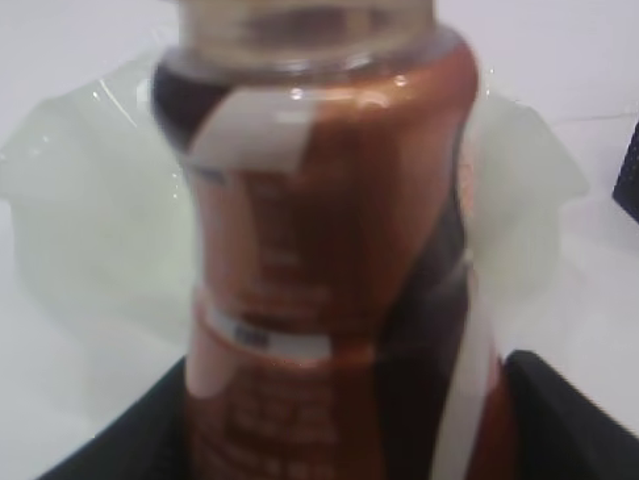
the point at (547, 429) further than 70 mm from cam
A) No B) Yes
B
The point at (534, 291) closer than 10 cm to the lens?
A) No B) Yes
A
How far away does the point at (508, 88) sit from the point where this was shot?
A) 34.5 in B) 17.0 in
B
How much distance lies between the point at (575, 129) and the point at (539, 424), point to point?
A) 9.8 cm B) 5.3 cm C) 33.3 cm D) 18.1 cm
C
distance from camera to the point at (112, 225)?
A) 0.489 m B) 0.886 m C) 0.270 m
C
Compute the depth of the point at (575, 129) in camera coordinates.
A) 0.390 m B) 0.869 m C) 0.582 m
A
